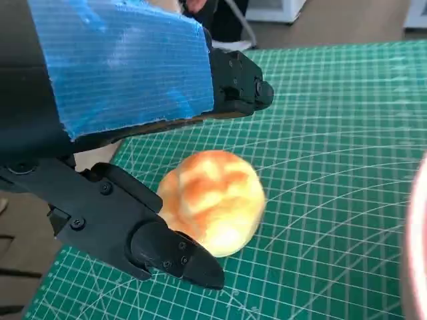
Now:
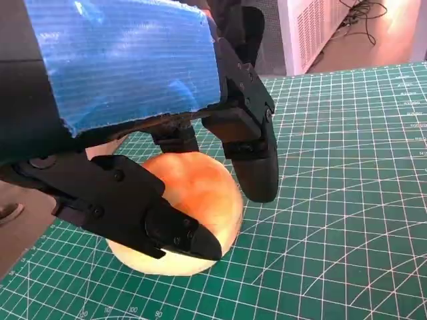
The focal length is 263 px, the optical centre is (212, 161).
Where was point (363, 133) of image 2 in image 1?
[356, 119]
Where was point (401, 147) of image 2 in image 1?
[388, 135]
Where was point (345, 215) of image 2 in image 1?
[335, 196]
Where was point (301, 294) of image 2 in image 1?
[300, 258]
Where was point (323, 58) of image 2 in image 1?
out of view
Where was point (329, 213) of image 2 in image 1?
[323, 194]
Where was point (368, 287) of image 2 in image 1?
[348, 253]
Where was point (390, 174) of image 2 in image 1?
[375, 161]
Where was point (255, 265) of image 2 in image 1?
[265, 236]
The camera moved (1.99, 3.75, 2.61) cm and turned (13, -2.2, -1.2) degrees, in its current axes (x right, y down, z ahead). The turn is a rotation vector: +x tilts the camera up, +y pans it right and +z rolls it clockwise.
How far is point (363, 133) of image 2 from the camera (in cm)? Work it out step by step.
In image 1: (356, 119)
Lens distortion: small
Without the rotation = (356, 119) rotated by (-13, 2.2, 1.2) degrees = (368, 182)
Parallax in y = 182 − 133 = 49 px
Pixels from centre = 182 − 161 = 21 px
Depth = (focal length × move down − pixels from centre × move ahead) ÷ parallax = (263 × 3.75 − 21 × 2.61) ÷ 49 = (986.25 − 54.81) ÷ 49 = 931.44 ÷ 49 = 19.0 cm
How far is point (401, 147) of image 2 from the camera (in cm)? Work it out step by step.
In image 1: (388, 135)
Lens distortion: small
Without the rotation = (388, 135) rotated by (-13, 2.2, 1.2) degrees = (404, 199)
Parallax in y = 199 − 147 = 52 px
Pixels from centre = 199 − 161 = 38 px
Depth = (focal length × move down − pixels from centre × move ahead) ÷ parallax = (263 × 3.75 − 38 × 2.61) ÷ 52 = (986.25 − 99.18) ÷ 52 = 887.07 ÷ 52 = 17.1 cm
